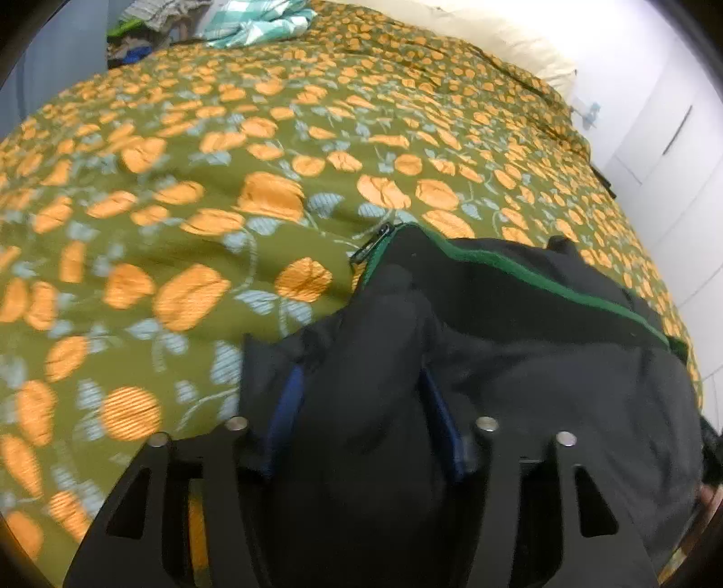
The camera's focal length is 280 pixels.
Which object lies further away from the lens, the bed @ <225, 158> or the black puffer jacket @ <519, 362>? The bed.
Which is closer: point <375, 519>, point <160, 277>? Point <375, 519>.
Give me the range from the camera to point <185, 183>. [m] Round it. About 0.17m.
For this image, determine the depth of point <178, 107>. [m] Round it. About 0.24m.
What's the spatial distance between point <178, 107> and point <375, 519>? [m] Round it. About 0.43m.
